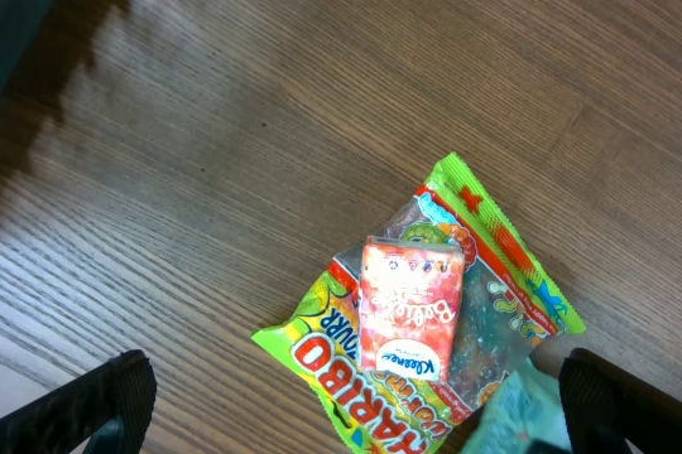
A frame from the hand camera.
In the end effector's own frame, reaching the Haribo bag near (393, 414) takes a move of 0.021 metres to the right, 0.139 metres down and 0.102 metres forward.
